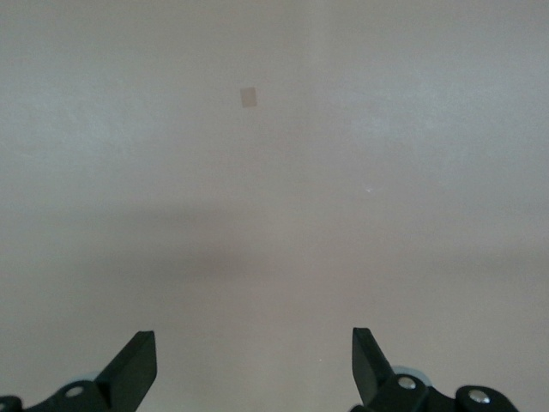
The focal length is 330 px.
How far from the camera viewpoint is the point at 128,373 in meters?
0.123

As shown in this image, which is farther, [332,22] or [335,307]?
[335,307]

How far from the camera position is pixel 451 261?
22.03 inches

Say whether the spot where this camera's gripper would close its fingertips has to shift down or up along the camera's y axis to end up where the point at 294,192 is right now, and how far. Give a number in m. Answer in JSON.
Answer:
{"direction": "up", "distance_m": 0.090}

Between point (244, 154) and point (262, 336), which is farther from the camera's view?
point (262, 336)

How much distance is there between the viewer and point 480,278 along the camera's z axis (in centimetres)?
56.2

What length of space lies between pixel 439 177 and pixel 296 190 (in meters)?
0.233

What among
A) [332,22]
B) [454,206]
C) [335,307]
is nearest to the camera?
[332,22]

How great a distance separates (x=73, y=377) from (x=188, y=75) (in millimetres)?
599

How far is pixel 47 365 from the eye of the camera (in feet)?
2.065

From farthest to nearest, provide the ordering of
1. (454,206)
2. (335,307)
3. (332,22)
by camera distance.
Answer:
1. (335,307)
2. (454,206)
3. (332,22)

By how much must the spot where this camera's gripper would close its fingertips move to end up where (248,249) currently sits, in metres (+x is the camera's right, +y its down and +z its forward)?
(-0.039, 0.006, 0.408)

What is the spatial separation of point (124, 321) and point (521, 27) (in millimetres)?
809

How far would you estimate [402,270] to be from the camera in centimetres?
56.6

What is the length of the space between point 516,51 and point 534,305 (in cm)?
41.6

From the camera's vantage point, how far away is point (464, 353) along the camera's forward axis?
1.929 feet

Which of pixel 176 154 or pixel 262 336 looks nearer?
pixel 176 154

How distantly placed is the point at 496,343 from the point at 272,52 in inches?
24.61

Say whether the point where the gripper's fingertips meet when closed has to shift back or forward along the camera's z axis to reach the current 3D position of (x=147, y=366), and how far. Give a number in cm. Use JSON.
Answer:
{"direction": "back", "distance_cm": 2.3}

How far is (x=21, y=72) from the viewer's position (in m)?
0.535

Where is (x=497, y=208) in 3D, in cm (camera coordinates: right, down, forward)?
(36.2, -0.3, 54.1)

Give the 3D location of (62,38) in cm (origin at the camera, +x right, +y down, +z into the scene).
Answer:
(-34.2, -27.2, 52.4)

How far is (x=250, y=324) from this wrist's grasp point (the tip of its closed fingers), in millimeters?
458

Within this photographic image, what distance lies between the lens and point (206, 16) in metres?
0.509

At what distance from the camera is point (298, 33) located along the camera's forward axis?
507mm

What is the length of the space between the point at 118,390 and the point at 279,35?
0.518m

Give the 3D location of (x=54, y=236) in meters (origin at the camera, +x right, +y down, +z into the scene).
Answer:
(-0.394, 0.047, 0.583)
